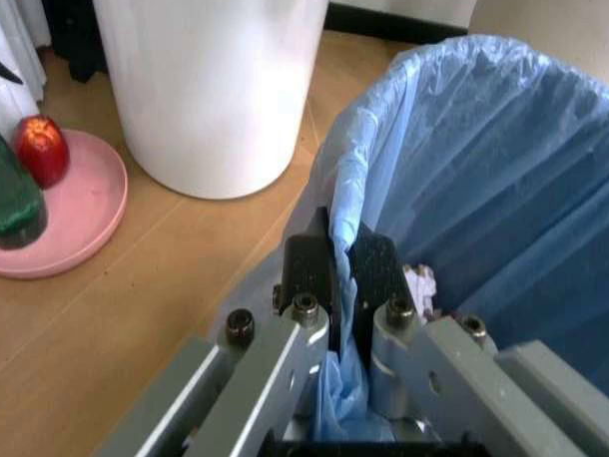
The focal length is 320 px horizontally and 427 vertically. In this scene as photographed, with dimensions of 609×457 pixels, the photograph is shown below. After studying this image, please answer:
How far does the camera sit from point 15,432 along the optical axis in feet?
1.202

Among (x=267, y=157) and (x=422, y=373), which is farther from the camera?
(x=267, y=157)

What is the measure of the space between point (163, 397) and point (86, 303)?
46.3 cm

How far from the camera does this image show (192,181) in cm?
54.3

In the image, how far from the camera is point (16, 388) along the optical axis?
38.5 cm

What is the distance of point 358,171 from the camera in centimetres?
11.1

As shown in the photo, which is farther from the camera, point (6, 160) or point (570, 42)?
point (570, 42)

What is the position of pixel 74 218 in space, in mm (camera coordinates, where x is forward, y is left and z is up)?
(493, 352, 12)

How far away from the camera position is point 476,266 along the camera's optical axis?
25.6 centimetres

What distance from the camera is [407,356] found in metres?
0.082

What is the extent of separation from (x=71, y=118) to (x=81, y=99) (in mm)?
42

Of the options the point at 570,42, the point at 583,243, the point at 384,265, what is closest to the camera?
the point at 384,265

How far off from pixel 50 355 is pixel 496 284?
19.95 inches

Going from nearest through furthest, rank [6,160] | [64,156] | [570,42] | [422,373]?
[422,373] < [6,160] < [64,156] < [570,42]

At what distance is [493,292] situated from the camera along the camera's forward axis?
0.832 ft

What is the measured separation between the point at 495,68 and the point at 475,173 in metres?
0.060

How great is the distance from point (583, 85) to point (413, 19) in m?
0.974

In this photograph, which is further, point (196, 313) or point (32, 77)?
point (32, 77)

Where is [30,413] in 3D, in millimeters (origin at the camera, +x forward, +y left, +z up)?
(377, 320, -162)

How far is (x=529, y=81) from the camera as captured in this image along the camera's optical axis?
170mm

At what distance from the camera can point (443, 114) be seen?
0.180m

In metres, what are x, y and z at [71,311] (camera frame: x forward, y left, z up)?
(0.438, 0.317, -0.085)

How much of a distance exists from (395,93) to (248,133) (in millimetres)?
392
